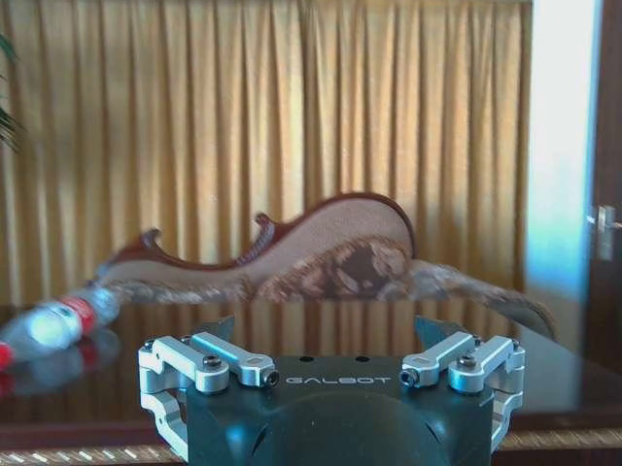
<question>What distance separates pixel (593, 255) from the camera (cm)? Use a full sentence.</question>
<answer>The z-distance from the camera to pixel (593, 255) is 171.0 centimetres.</answer>
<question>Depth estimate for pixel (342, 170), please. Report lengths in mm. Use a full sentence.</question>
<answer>Pixel (342, 170) appears at a camera distance of 2553 millimetres.</answer>
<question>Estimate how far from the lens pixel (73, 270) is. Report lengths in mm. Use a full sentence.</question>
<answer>In this image, the depth of pixel (73, 270) is roughly 2458 millimetres.</answer>
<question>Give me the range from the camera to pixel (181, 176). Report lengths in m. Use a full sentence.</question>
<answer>In this image, the depth of pixel (181, 176) is roughly 2.446 metres.</answer>
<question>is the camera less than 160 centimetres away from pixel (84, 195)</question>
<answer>No</answer>
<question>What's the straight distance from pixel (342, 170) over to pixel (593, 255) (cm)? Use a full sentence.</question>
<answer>The distance from pixel (342, 170) to pixel (593, 255) is 145.4 centimetres.</answer>
